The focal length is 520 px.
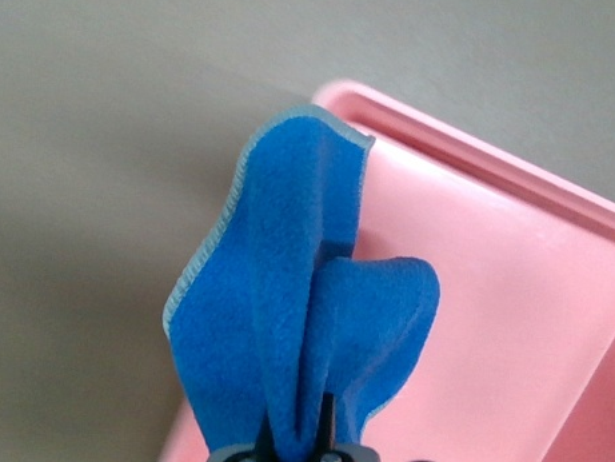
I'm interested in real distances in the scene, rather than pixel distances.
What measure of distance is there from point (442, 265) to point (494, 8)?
0.157m

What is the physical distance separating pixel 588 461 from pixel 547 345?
3.00 inches

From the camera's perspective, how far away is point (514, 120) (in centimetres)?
30.7

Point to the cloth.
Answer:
(287, 295)

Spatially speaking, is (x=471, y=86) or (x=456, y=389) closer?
(x=471, y=86)

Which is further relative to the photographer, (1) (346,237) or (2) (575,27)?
(2) (575,27)

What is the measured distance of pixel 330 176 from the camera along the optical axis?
18.3cm

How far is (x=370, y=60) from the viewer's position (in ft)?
1.006

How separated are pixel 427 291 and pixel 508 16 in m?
0.203

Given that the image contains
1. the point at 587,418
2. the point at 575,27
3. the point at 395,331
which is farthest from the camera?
the point at 587,418

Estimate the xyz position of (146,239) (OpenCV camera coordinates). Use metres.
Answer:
(-0.104, 0.006, 0.340)

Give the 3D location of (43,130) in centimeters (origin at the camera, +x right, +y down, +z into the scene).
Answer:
(-16.5, -6.3, 33.1)

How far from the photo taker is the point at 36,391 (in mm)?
369

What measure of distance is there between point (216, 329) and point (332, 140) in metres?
0.074

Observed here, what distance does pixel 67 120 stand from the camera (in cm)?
32.9

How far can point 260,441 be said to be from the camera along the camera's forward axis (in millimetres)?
129

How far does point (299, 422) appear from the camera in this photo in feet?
0.394

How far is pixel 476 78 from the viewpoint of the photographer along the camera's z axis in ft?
0.995
